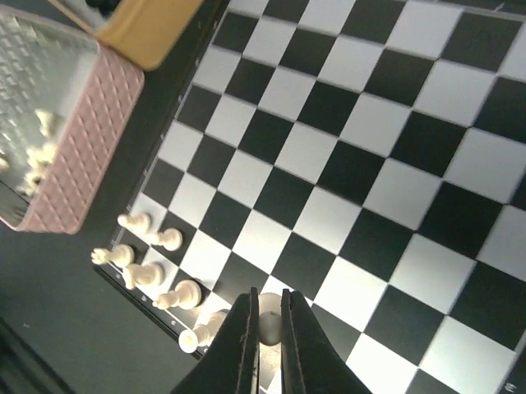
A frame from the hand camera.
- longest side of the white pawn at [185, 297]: 2.8 centimeters
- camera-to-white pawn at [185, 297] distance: 21.4 centimeters
